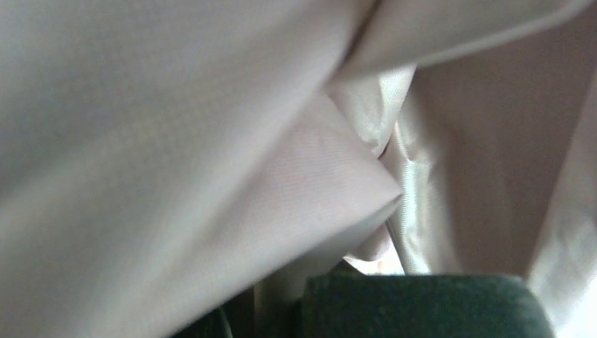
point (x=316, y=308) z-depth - 0.03 m
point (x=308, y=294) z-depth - 0.03 m
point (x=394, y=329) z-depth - 0.03 m
